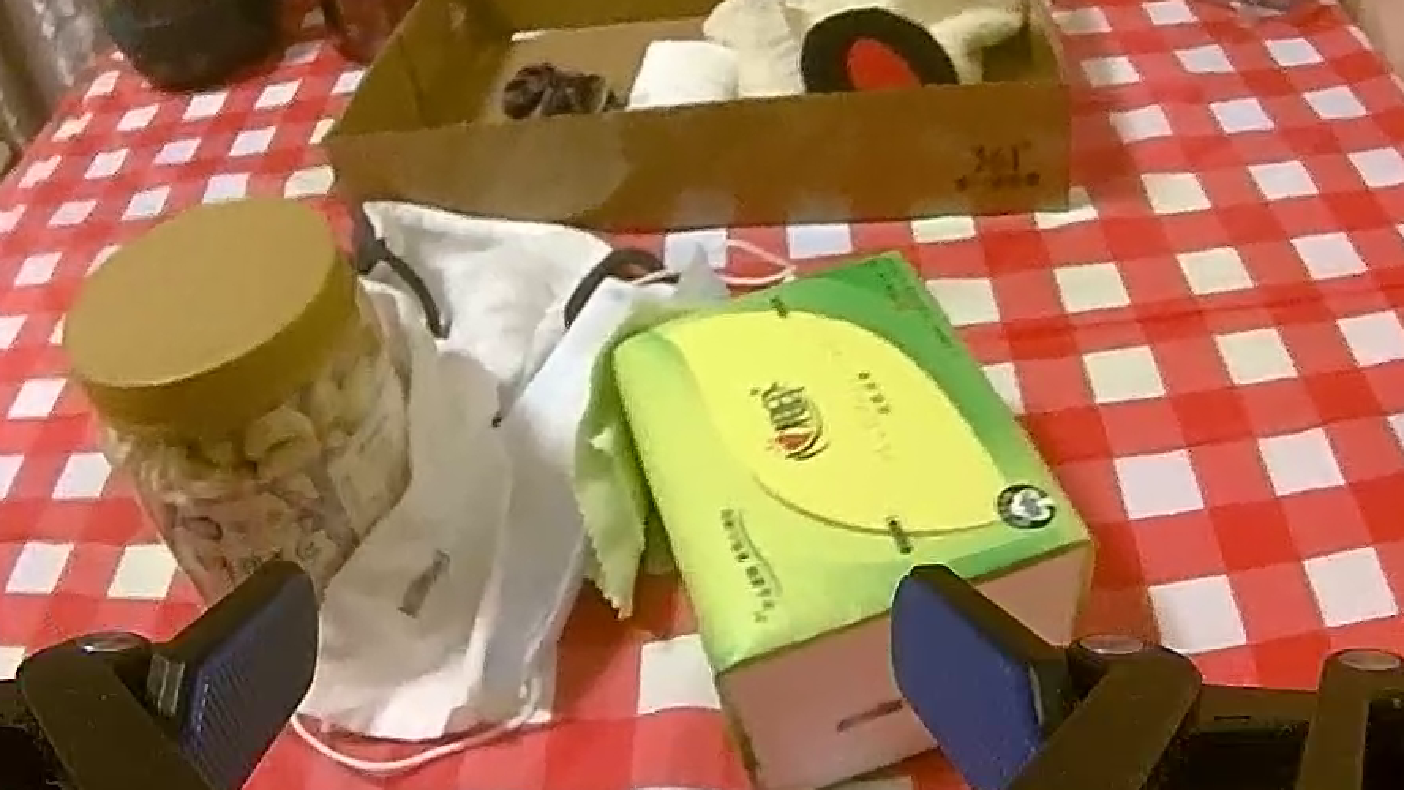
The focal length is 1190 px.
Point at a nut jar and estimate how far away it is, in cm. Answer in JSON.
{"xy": [226, 345], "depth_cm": 31.6}
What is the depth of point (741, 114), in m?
0.484
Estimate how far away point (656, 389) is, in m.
0.339
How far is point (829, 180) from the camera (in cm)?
49.9
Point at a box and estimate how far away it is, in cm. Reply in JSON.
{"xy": [823, 446], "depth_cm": 30.2}
